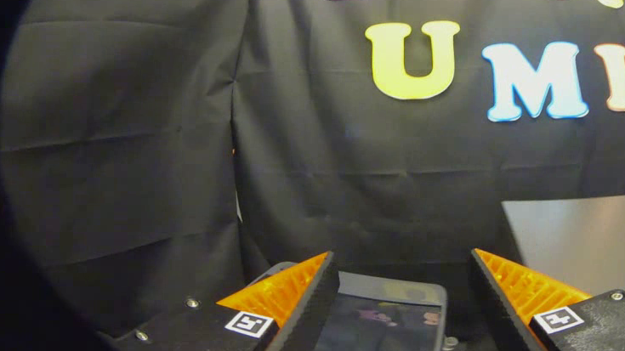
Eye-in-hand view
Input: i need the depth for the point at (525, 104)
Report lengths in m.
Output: 0.679 m
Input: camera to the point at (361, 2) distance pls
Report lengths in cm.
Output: 86.5 cm
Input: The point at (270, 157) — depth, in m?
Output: 0.957 m
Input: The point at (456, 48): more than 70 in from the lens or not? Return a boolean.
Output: false
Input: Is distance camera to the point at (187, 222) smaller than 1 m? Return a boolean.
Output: true
